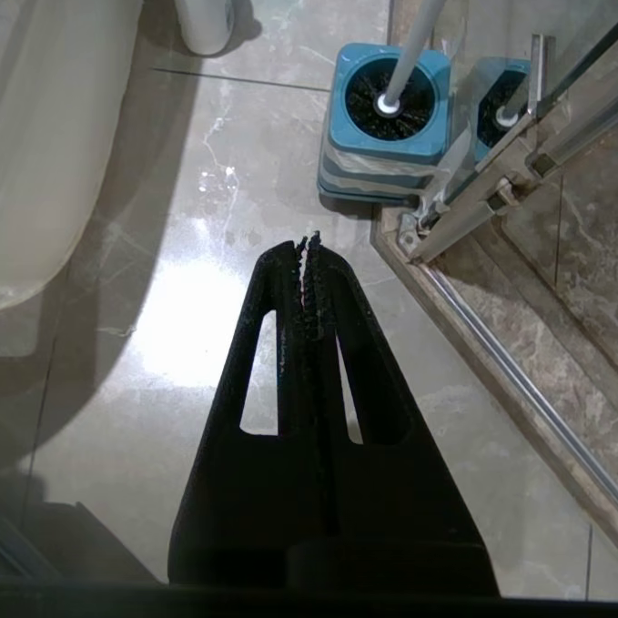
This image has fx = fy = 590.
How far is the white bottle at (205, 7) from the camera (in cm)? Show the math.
Physical size: about 6.0 cm
Endpoints: (176, 10), (232, 5)
Size in the image = sqrt((232 - 176)^2 + (10 - 5)^2) = 56 px
Distance from the camera = focal length * physical size / size in the image = 590 * 6.0 / 56 = 63.2 cm
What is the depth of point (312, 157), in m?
0.682
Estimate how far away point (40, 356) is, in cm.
65.3
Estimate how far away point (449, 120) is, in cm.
49.7
